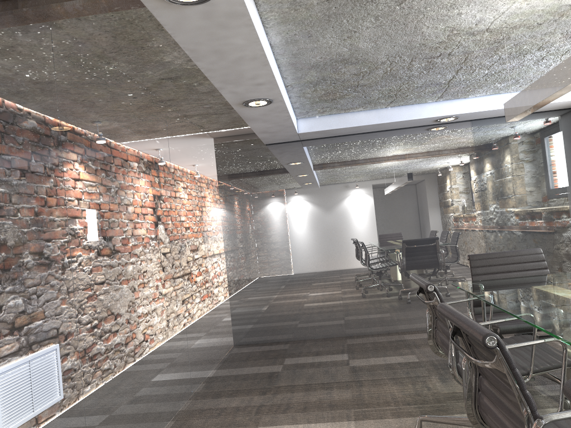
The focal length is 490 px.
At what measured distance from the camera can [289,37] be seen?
2660mm

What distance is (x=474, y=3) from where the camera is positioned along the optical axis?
246 centimetres

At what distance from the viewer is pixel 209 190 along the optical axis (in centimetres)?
474

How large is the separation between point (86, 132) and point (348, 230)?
3.08 metres

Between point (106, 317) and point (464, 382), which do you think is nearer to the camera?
point (464, 382)

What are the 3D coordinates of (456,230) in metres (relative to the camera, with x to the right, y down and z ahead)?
(1.69, 0.16, 4.87)

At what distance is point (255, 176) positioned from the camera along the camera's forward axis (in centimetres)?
508

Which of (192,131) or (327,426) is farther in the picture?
(192,131)

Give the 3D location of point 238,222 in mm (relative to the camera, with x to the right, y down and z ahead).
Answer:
(-485, 83, 5085)

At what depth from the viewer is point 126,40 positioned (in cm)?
248

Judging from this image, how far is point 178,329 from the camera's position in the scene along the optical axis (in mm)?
3430

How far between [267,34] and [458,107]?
254 centimetres

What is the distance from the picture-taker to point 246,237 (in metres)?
5.07

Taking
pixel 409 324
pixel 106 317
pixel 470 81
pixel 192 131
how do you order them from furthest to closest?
pixel 409 324 → pixel 192 131 → pixel 470 81 → pixel 106 317

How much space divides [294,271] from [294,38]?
2802 millimetres

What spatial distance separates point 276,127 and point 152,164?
1349 mm

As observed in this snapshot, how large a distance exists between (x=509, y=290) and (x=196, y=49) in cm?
193

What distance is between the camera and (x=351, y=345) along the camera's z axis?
14.9 ft

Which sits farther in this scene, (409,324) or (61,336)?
(409,324)

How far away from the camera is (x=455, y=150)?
489cm

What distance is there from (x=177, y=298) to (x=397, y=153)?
105 inches

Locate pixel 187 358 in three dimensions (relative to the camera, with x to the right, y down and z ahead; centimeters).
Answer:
(-71, 104, 355)

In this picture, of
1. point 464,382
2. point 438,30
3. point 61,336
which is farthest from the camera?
point 438,30
